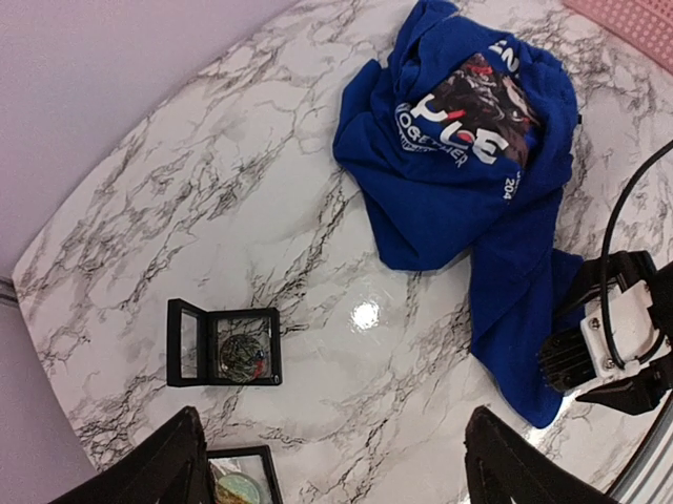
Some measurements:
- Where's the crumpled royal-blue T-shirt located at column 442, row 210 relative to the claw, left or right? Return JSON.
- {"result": "right"}
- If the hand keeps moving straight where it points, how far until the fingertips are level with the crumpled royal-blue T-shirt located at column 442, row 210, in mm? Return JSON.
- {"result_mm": 233}
